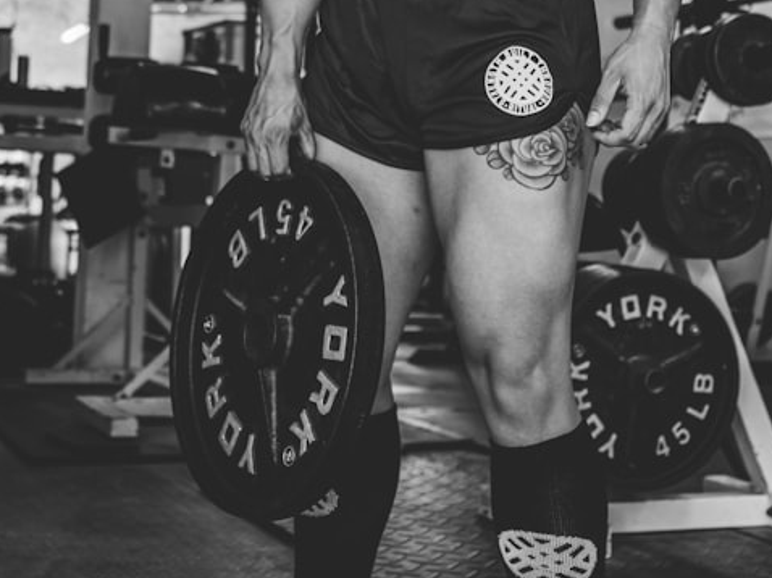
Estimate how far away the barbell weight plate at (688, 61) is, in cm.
290.0
